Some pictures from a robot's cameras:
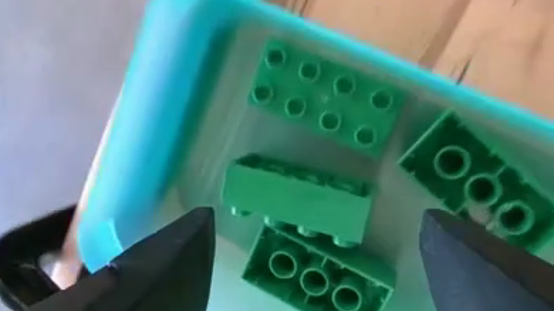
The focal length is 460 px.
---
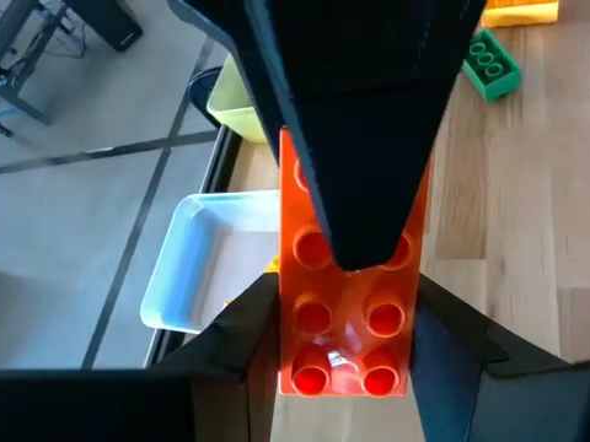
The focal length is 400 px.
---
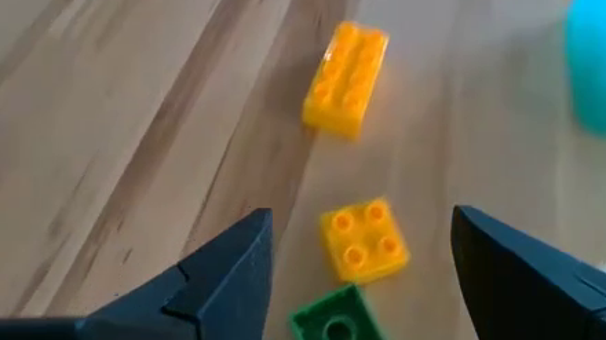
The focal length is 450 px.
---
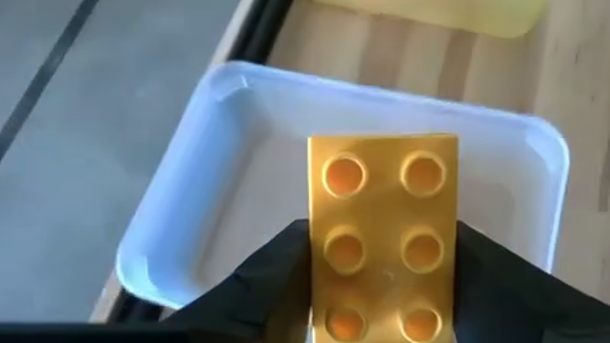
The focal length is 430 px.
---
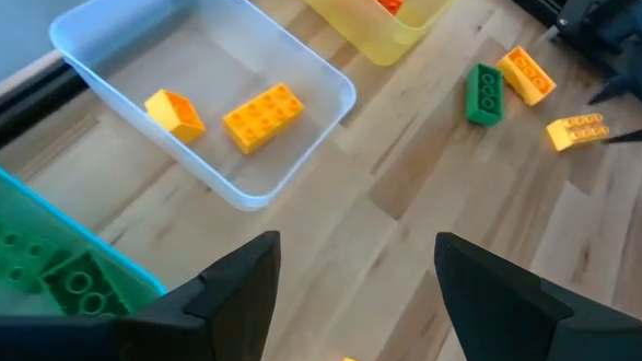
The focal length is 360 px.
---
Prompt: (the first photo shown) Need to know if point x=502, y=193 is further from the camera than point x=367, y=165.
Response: No

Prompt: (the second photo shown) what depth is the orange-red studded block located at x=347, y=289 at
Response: 8.6 cm

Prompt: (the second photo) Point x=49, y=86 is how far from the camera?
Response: 334.4 cm

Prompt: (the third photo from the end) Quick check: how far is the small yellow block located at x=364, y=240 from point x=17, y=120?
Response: 19.3 cm

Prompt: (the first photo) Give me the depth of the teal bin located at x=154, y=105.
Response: 19.6 cm

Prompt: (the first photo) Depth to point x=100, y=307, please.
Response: 6.2 cm

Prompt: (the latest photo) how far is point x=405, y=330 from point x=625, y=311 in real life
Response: 24.7 cm

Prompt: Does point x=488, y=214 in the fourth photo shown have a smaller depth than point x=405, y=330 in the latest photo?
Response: Yes

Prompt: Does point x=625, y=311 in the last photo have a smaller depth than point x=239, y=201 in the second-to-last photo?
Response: No

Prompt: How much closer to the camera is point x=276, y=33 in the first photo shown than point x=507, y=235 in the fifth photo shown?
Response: 12.9 cm

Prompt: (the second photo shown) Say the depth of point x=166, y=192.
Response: 198.6 cm

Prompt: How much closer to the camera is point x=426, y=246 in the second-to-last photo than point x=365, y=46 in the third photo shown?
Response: 16.4 cm

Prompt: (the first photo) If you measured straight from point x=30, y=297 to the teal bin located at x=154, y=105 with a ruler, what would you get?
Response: 13.7 cm

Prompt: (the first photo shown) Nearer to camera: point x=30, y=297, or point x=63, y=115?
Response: Point x=30, y=297

